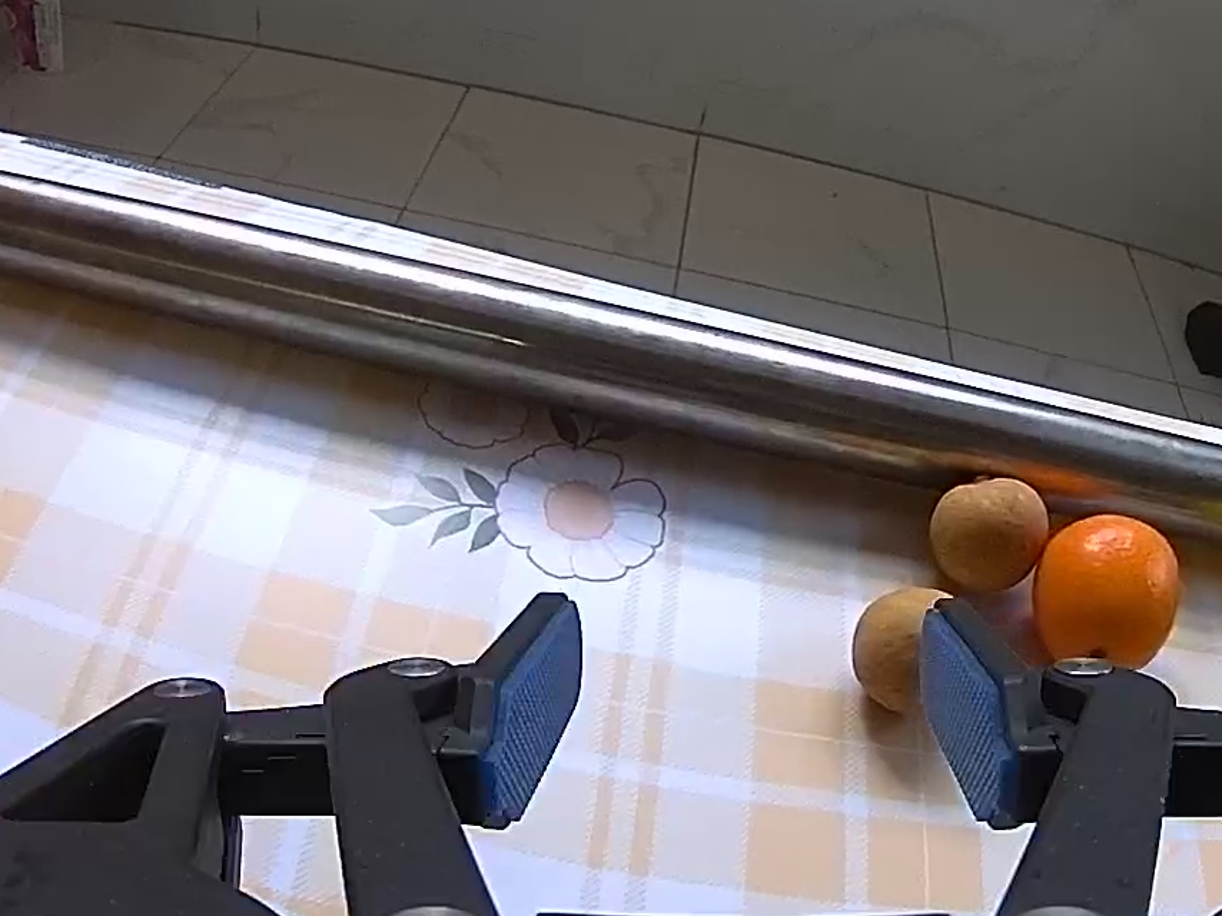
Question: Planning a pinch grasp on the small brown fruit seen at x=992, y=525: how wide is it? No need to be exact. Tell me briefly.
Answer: Somewhere near 28 mm.

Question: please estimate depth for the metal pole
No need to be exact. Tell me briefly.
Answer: Roughly 256 mm.

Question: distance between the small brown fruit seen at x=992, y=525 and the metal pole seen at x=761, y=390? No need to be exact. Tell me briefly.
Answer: 63 mm

